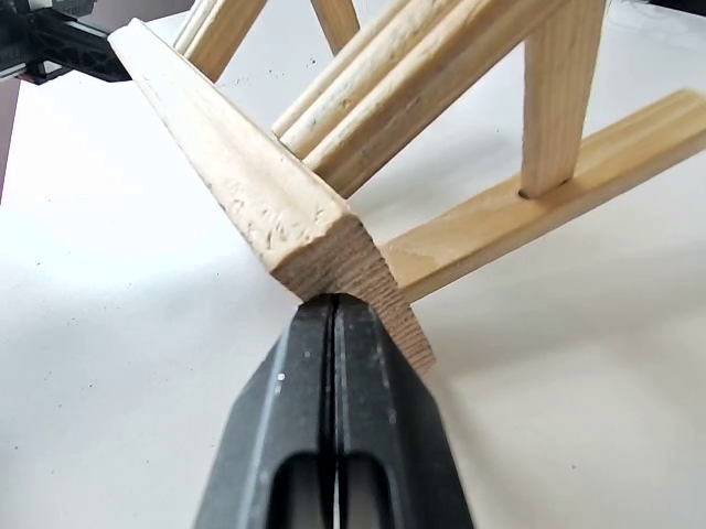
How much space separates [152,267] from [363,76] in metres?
0.24

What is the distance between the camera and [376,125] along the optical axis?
9.5 cm

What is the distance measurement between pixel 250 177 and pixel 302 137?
0.073 feet

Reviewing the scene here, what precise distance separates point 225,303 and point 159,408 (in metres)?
0.07

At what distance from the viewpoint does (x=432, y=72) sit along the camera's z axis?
91 mm

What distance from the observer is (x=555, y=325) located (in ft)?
0.65

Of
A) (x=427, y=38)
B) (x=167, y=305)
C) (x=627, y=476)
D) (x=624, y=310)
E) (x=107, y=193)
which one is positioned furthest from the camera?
(x=107, y=193)

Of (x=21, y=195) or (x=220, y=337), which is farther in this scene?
(x=21, y=195)

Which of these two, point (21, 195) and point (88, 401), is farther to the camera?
point (21, 195)

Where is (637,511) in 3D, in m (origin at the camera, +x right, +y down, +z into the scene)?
(0.129, 0.099, 0.144)

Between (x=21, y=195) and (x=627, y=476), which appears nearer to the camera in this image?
(x=627, y=476)

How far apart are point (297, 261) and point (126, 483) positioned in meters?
0.17

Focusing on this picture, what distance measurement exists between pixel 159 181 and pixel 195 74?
0.24 metres

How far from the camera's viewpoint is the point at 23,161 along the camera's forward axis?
1.366ft

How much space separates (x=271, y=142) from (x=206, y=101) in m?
0.05

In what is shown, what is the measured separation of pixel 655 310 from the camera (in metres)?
0.20

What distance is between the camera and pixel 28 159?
417mm

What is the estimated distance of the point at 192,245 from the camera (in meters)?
0.28

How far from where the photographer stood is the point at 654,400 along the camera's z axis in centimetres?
16.9

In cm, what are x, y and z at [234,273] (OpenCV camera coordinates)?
(-8.2, -0.8, 25.4)

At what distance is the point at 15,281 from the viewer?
10.97 inches

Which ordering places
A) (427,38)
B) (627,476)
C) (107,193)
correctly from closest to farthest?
(427,38) < (627,476) < (107,193)

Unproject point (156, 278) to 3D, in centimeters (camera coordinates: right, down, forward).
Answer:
(-14.4, -0.5, 26.1)
